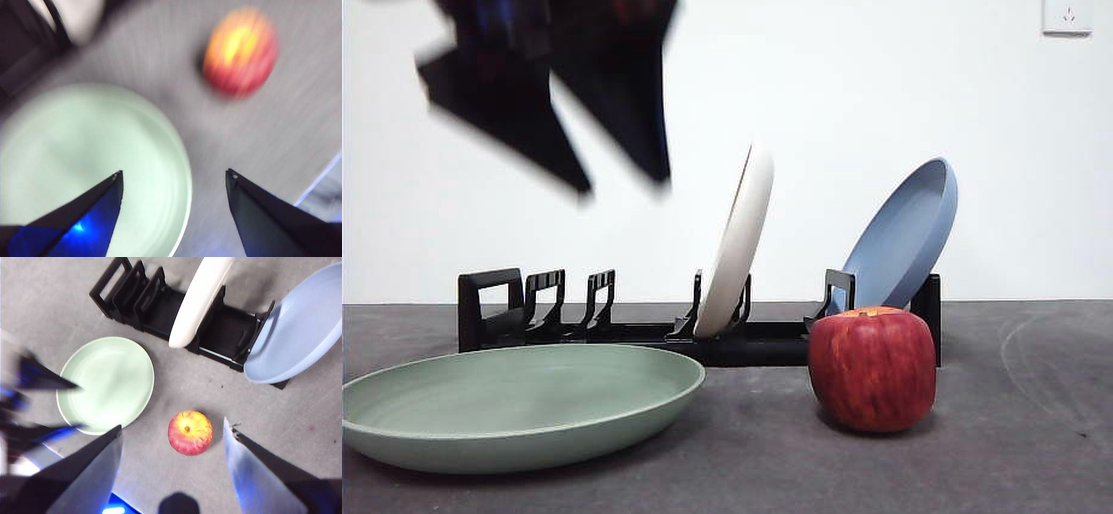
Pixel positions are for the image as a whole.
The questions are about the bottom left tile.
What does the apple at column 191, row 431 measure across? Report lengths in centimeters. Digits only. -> 6.9
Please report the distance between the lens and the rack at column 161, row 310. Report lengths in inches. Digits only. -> 20.3
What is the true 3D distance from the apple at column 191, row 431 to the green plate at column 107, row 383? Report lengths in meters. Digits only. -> 0.213
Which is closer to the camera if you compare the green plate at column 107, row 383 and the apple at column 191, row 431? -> apple
